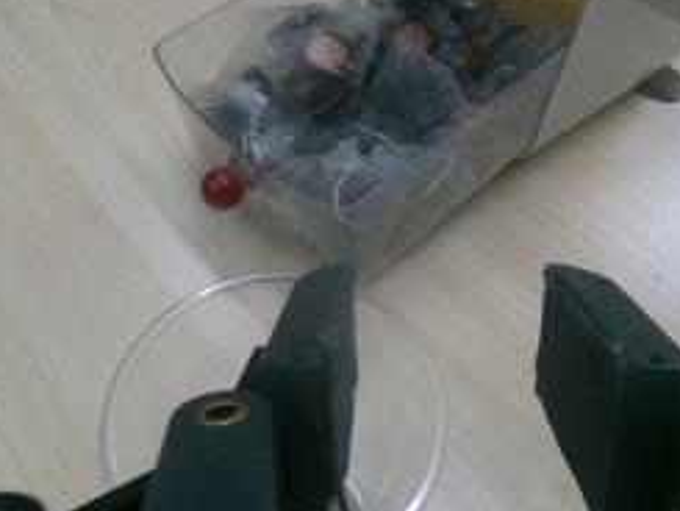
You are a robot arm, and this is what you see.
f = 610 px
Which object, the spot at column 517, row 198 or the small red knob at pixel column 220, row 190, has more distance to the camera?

The spot at column 517, row 198

